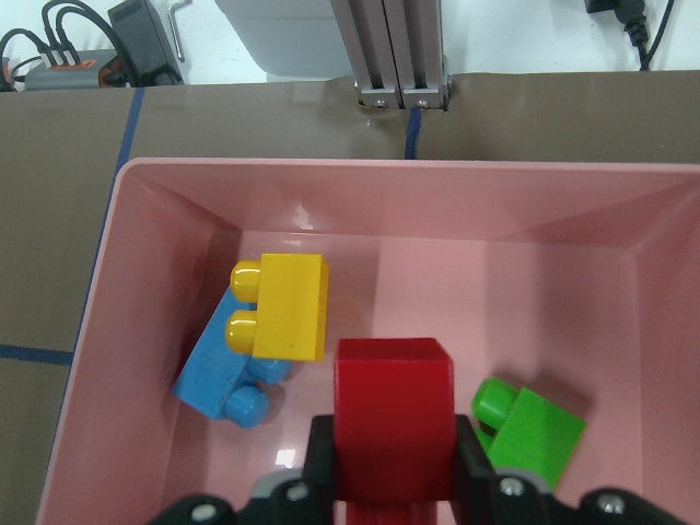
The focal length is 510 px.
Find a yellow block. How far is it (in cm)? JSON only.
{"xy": [288, 283], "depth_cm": 30.2}
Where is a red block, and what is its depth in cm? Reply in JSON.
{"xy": [395, 438], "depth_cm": 13.5}
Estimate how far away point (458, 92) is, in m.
0.381
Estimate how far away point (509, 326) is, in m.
0.330
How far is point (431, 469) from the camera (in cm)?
13.5
